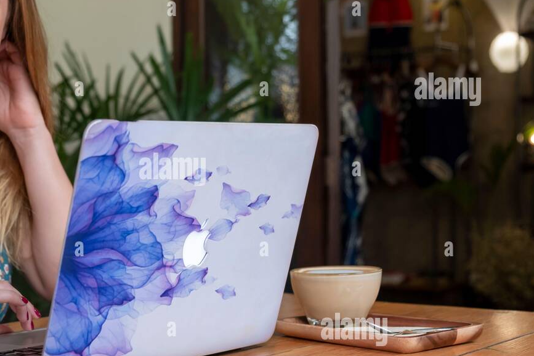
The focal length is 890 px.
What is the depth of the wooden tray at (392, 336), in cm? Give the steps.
Opposite edges: (276, 322), (474, 340)
Actual size ≈ 24.6 cm
Apparent size = √((474 − 276)² + (340 − 322)²) = 199 px
Distance = focal length × actual size ÷ apparent size = 890 × 24.6 ÷ 199 = 110.0 cm
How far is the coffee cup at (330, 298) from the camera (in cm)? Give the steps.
Opposite edges: (291, 284), (381, 284)
Actual size ≈ 11.5 cm
Apparent size = 381 − 291 = 90 px
Distance = focal length × actual size ÷ apparent size = 890 × 11.5 ÷ 90 = 113.7 cm
